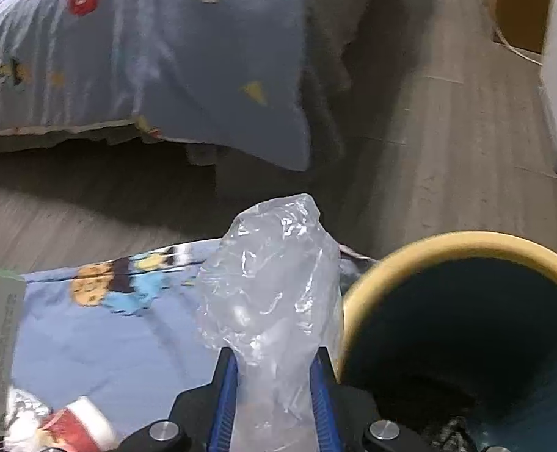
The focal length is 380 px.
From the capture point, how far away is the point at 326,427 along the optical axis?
0.259 ft

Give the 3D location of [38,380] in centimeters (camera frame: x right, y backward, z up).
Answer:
(-24.6, -30.2, -15.0)

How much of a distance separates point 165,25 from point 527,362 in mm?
580

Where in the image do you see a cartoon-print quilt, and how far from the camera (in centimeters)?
[133, 30], 45.3 centimeters

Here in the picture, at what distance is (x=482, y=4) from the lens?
1.252 m

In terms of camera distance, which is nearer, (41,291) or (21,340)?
(21,340)

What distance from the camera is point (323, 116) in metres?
0.583

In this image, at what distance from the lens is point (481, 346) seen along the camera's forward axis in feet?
1.139

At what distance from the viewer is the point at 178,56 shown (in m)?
0.444

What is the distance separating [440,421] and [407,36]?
3.692ft

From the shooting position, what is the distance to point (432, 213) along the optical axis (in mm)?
619

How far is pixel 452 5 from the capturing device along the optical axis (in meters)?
1.246

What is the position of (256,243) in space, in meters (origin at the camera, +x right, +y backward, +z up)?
(-0.008, -0.130, -0.006)

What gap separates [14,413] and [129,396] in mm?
141

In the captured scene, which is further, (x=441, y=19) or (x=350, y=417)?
(x=441, y=19)

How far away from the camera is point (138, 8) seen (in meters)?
0.431

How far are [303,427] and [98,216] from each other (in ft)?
2.577
